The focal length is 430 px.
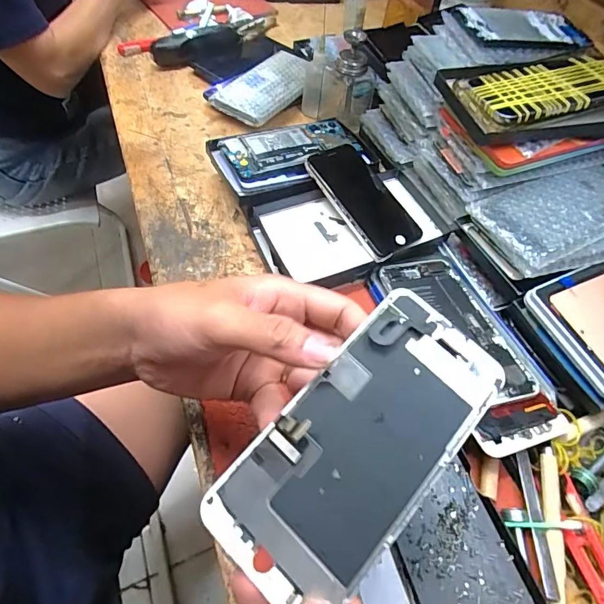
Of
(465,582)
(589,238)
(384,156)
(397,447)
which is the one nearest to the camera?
(397,447)

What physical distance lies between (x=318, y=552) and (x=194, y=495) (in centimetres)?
80.1

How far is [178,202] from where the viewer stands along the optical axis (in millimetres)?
459

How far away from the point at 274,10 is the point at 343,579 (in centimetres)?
81.9

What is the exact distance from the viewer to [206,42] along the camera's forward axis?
58.0 centimetres

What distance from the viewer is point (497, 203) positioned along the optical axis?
1.273 feet

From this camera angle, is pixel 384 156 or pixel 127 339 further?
pixel 384 156

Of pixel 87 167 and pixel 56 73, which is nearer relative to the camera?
pixel 56 73

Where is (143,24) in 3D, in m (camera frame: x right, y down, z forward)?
(-0.252, -0.442, 0.643)

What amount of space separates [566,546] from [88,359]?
33.4 cm

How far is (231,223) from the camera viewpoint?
45.0cm

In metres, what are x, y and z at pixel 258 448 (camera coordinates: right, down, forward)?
(-0.021, 0.069, 0.216)

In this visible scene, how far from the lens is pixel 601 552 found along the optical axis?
29.0cm

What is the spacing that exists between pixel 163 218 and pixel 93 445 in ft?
0.862

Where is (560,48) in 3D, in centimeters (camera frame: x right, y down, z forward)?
(26.7, -26.2, 41.3)

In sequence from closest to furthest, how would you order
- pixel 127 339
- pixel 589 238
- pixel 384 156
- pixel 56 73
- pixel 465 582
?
1. pixel 127 339
2. pixel 465 582
3. pixel 589 238
4. pixel 384 156
5. pixel 56 73

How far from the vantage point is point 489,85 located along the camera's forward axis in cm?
37.3

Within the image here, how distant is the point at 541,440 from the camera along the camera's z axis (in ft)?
1.046

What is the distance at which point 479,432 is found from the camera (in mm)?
319

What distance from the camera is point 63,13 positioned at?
558 mm

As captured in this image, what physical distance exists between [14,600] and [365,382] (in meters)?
0.354

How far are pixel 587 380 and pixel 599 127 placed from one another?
22.3 cm

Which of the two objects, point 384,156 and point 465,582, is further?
point 384,156
